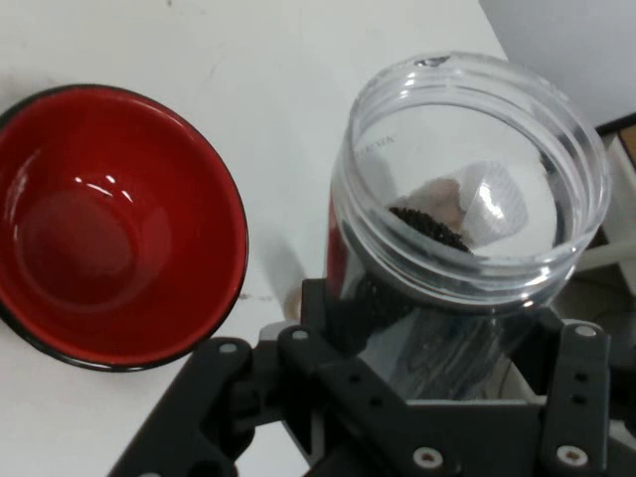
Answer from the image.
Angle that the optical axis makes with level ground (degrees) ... 46
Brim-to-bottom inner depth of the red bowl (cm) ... 6
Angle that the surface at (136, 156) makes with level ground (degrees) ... 62
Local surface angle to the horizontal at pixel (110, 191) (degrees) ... 25
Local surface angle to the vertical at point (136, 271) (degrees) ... 74
